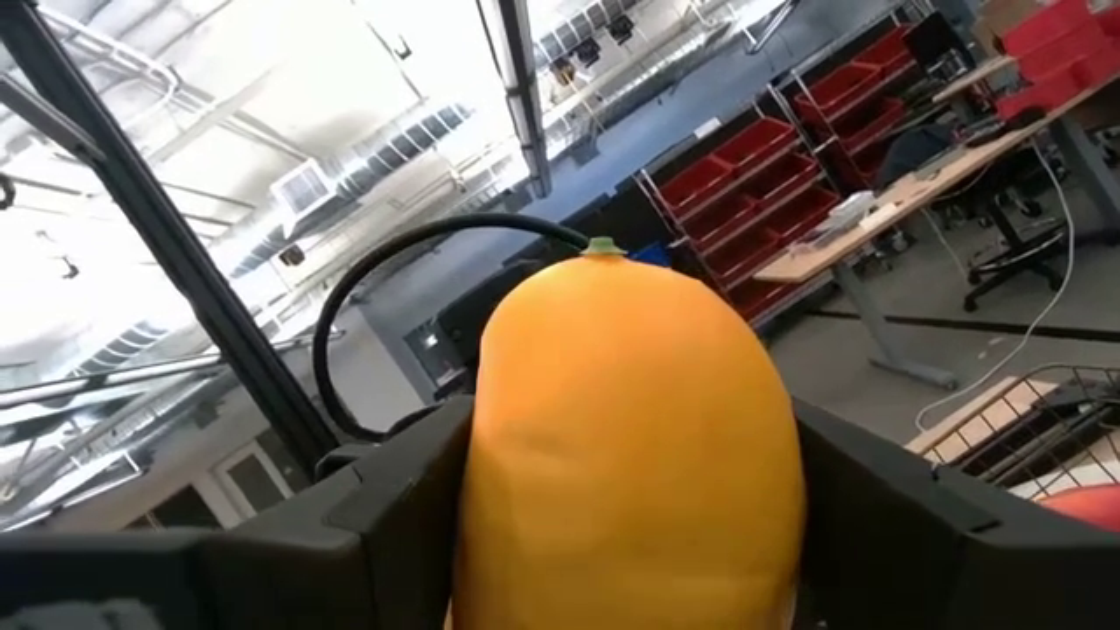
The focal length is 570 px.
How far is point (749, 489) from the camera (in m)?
0.078
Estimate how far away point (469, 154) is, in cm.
460.2
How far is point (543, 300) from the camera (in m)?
0.091
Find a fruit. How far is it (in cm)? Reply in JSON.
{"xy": [632, 524], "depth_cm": 7.5}
